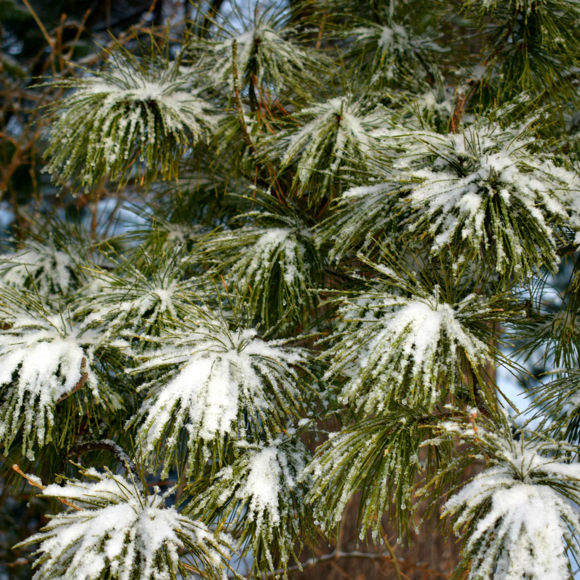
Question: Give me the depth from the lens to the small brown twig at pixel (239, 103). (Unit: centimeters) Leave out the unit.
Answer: 82.4

